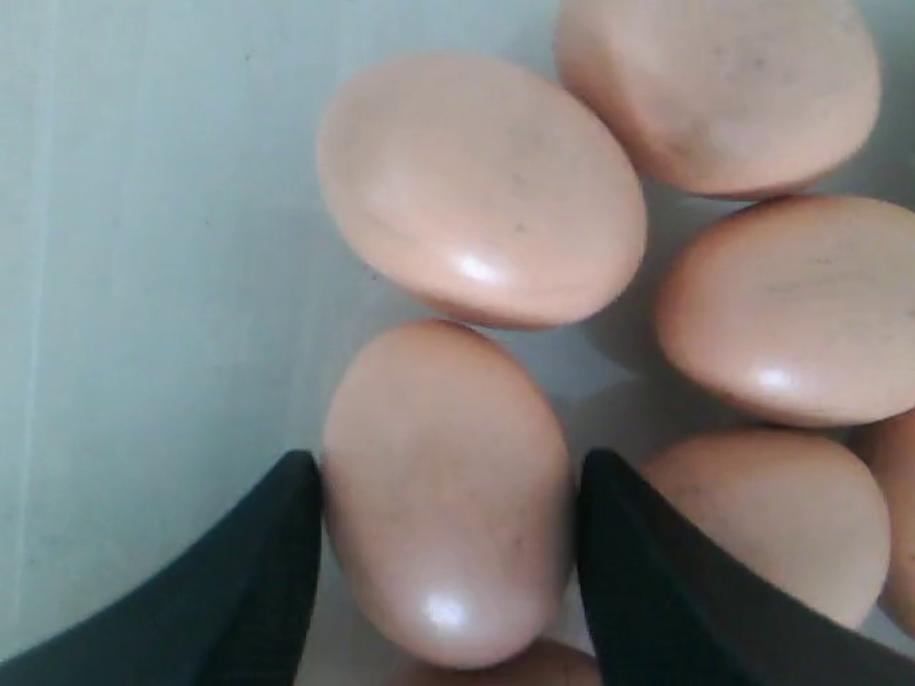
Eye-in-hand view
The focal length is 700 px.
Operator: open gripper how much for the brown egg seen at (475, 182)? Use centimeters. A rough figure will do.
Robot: Around 4 centimeters.
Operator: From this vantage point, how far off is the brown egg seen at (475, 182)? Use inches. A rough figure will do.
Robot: Around 4 inches.
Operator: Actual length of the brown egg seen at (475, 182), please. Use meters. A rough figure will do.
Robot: Around 0.06 meters.
